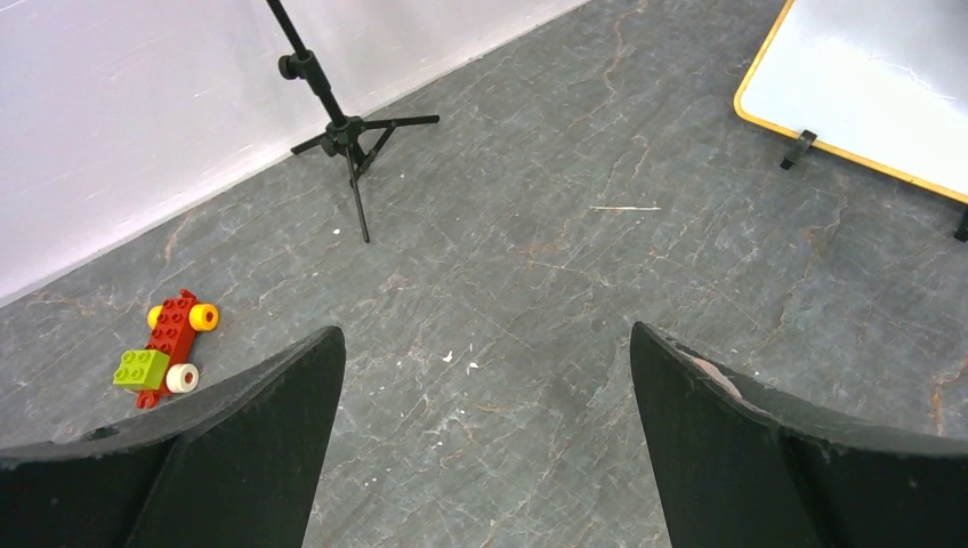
> Any idea how wide the green brick located at (x=139, y=376) is?
38 millimetres
> Camera distance of the whiteboard located at (x=855, y=79)?
448 millimetres
